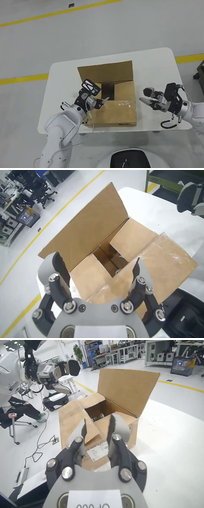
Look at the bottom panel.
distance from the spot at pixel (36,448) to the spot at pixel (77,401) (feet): 5.0
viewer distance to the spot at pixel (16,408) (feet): 4.5
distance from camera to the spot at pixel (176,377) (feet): 6.3
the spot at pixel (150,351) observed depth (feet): 8.6
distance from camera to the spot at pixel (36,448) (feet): 4.3
